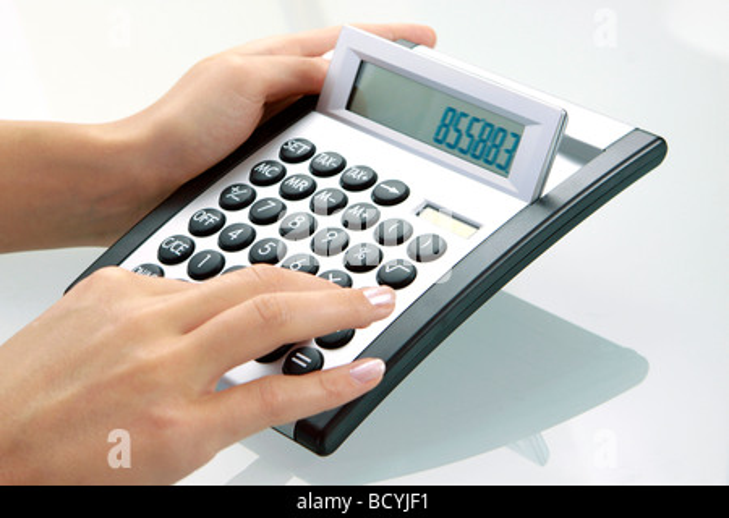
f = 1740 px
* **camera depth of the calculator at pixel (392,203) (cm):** 65.6
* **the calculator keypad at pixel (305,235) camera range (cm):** 65.4
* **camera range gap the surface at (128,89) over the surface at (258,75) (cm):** 14.8
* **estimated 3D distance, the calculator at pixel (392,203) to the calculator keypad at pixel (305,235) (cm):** 3.5
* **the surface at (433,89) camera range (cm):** 67.3
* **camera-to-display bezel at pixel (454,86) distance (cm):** 66.5
